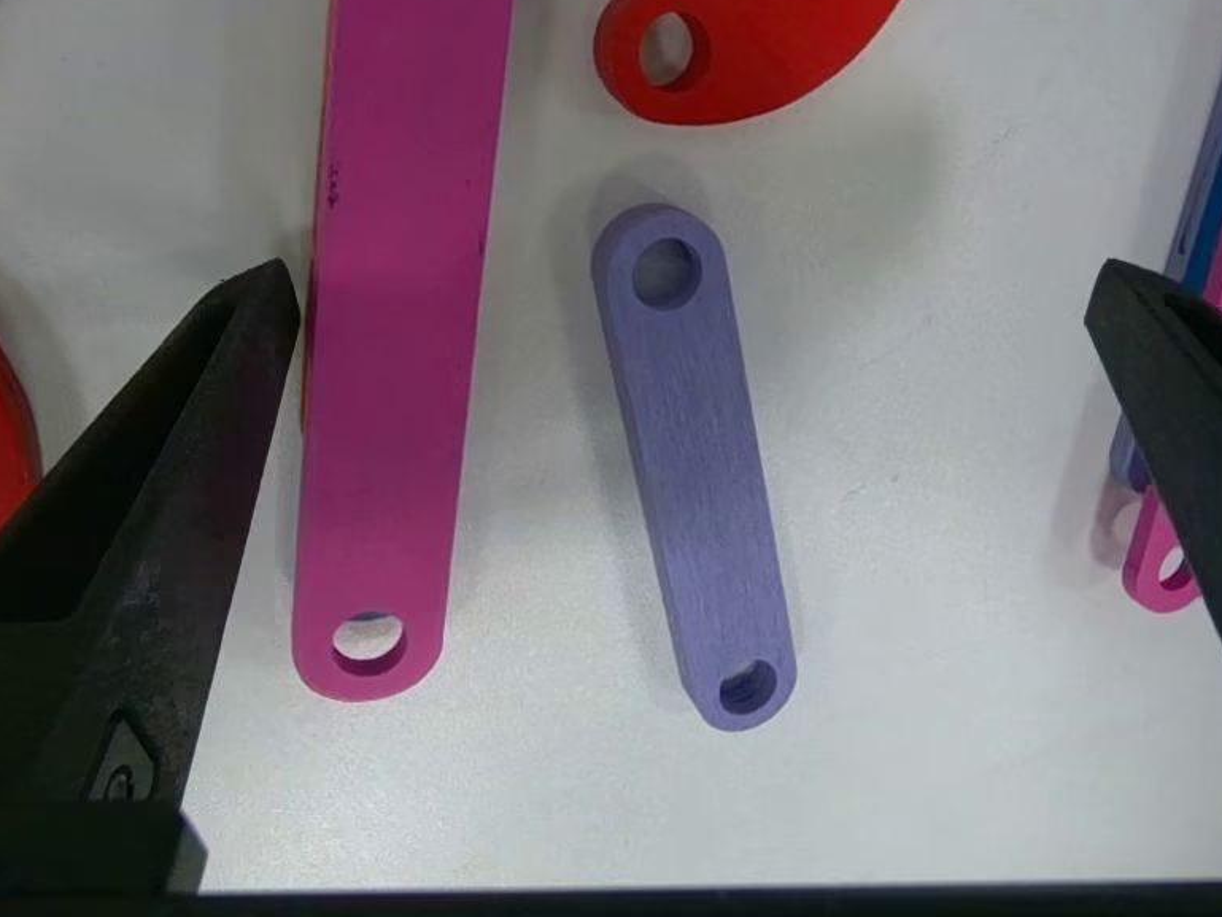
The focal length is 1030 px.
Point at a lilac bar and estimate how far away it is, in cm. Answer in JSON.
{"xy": [695, 466], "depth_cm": 14.9}
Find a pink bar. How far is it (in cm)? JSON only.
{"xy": [410, 234], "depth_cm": 12.4}
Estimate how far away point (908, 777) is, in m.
0.192
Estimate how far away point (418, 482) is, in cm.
13.3
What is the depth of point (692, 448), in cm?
14.8
